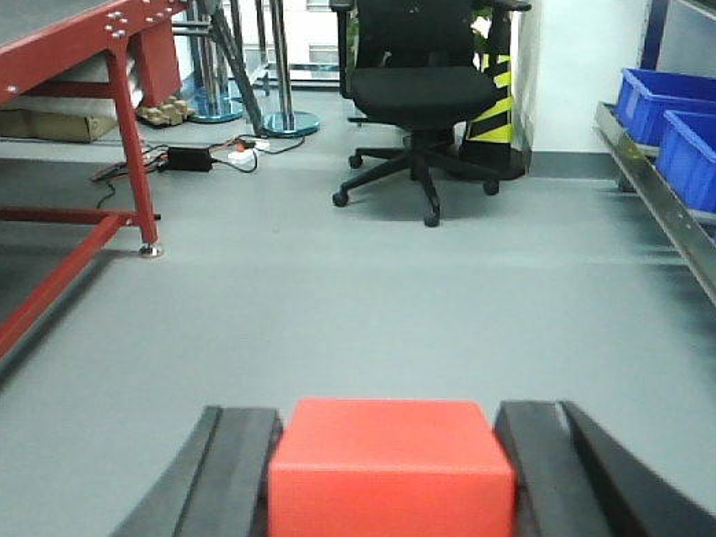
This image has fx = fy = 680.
Prompt: What is the depth value of the spot at pixel (136, 191)? Give it in meters. Roughly is fine.
Response: 2.1 m

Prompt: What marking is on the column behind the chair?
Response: Yellow and black diagonal stripes

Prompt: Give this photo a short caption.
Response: Gripper holding a red block in a workshop

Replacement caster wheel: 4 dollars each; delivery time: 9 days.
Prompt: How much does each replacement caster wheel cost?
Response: Each replacement caster wheel costs 4 dollars.

Prompt: Relative to the spot at pixel (488, 342), how far back does the spot at pixel (595, 18) sit? Give it in meters. Roughly is fine.
Response: 0.6 m

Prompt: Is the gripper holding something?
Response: Yes, it is.

Prompt: Depth to the spot at pixel (524, 140), please. Give it in meters. Roughly is fine.
Response: 2.8 m

Prompt: Need depth of the point @ (392, 507) from the camera. Give it in meters. Roughly is fine.
Response: 0.1 m

